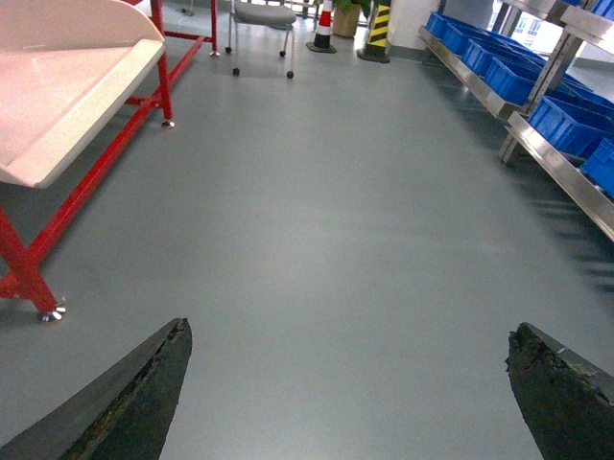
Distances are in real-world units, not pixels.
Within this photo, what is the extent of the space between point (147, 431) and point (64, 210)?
5.309 ft

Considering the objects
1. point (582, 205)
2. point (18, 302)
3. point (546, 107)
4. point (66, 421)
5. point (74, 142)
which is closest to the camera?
point (66, 421)

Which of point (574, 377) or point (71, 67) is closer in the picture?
point (574, 377)

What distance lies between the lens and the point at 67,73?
31.4 centimetres

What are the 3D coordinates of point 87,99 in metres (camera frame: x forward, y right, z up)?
(0.281, -0.164, 0.101)

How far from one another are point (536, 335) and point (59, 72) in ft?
1.239

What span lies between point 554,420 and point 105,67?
0.380 m

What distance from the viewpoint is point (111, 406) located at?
0.069 m

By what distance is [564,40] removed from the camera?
2.073 metres

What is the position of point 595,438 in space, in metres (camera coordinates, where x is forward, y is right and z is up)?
(0.069, 0.051, -0.037)

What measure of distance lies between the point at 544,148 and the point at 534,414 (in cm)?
228.2

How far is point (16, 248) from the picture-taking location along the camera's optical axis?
1.030 meters

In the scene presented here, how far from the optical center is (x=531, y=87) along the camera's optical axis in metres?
2.375

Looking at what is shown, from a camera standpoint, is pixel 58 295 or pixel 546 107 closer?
pixel 58 295

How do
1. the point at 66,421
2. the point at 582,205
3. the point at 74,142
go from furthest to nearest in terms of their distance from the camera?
the point at 582,205 > the point at 74,142 > the point at 66,421

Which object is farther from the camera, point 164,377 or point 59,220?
point 59,220

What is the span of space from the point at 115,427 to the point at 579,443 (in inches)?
3.41

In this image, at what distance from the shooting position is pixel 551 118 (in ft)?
6.550

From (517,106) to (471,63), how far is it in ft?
2.159

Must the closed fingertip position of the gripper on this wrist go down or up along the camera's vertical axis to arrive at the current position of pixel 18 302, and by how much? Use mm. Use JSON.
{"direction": "down", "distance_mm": 194}

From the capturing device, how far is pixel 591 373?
77 mm

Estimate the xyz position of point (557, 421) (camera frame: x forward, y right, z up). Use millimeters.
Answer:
(79, 51, -38)

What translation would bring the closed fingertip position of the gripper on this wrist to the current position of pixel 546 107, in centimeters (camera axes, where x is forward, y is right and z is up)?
(193.7, 124.1, 71.5)

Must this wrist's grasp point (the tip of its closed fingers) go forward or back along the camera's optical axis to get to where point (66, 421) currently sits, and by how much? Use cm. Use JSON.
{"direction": "back", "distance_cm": 3.5}

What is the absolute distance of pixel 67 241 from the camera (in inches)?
59.18

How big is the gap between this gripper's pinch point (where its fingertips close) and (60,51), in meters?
0.377

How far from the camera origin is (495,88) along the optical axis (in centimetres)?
250.7
